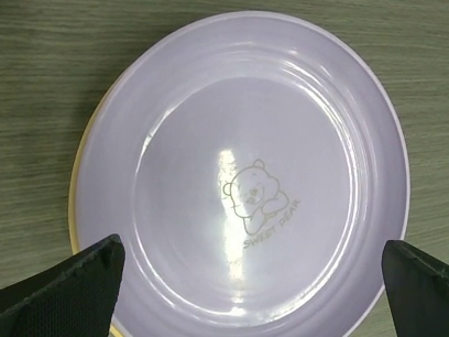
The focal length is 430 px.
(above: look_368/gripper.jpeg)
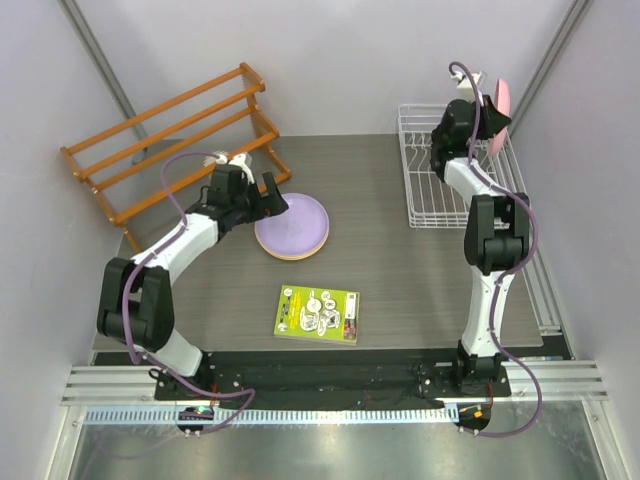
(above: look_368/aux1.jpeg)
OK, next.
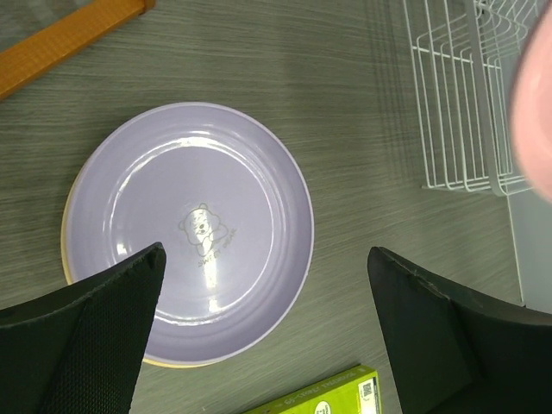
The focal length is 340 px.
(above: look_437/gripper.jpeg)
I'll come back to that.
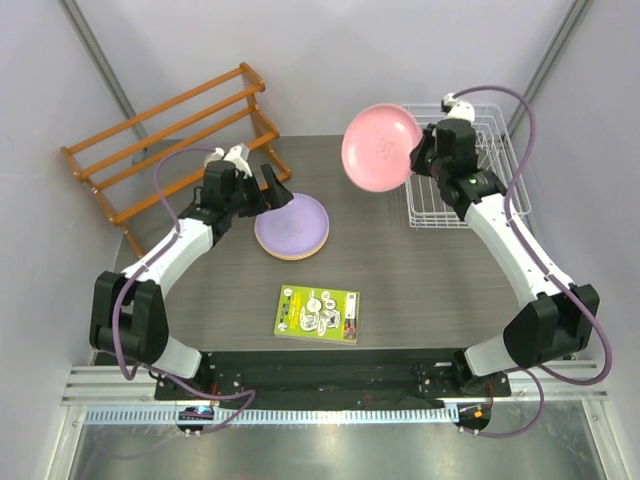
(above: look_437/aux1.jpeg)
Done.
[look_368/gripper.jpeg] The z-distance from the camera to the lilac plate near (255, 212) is 249 millimeters.
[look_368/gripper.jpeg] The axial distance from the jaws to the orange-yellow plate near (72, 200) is 37 millimeters.
